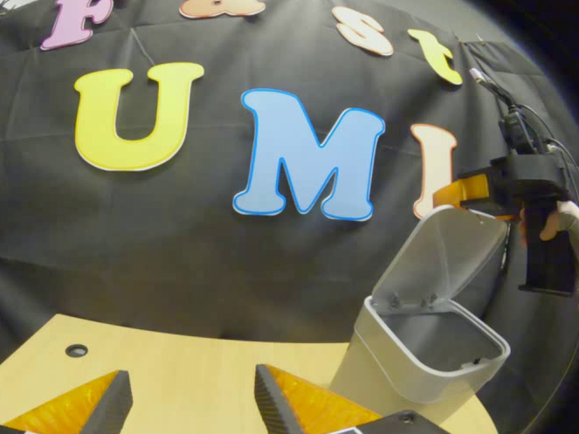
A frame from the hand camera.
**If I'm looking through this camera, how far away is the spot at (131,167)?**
542 millimeters

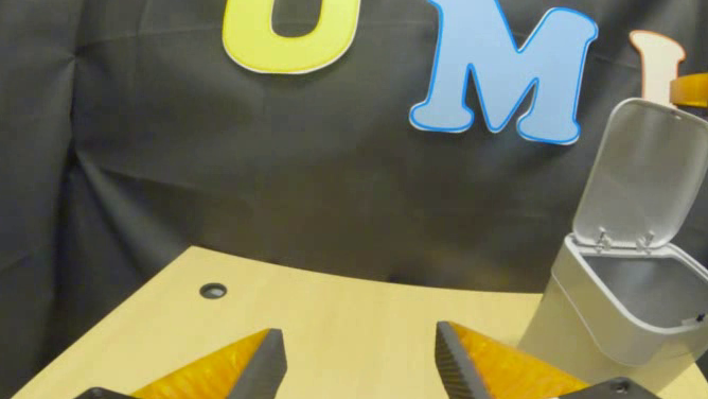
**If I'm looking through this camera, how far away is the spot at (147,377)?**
399 millimeters

